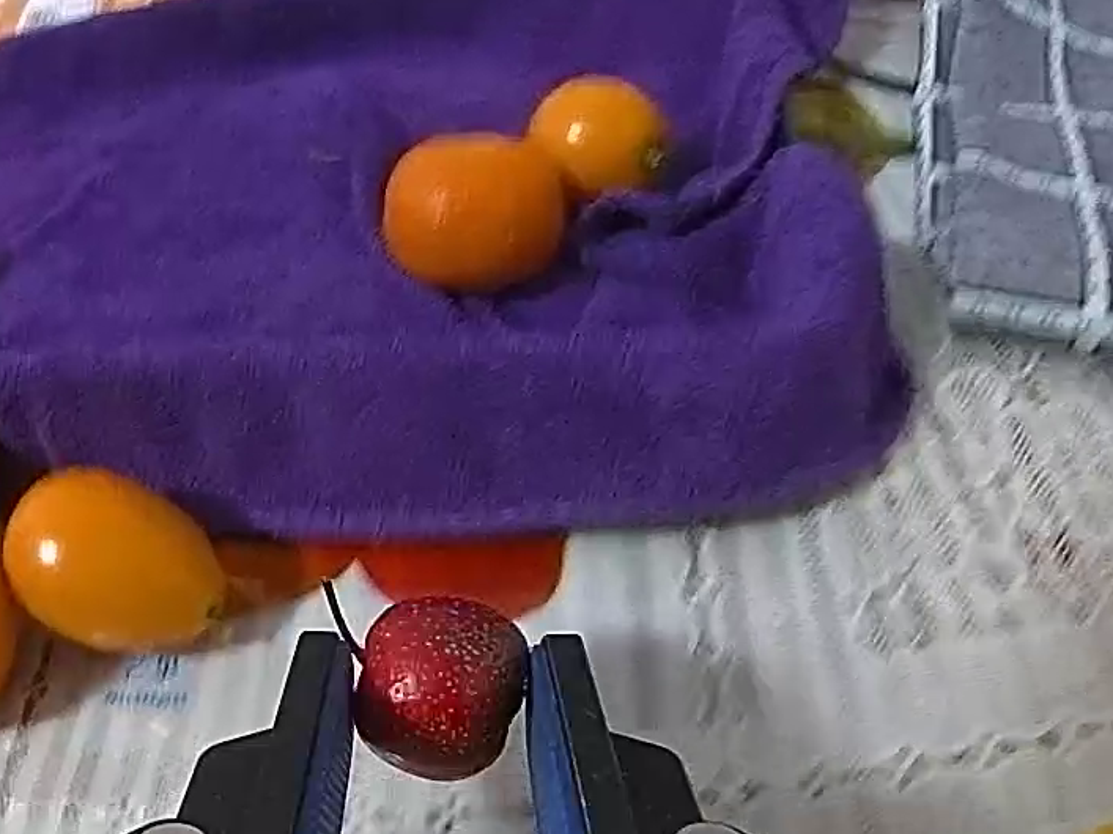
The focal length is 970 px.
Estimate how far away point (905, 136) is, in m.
0.249
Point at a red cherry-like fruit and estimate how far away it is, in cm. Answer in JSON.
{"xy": [441, 685], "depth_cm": 11.1}
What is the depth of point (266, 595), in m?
0.176
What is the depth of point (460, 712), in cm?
10.9
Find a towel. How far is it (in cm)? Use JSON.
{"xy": [249, 228], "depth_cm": 25.9}
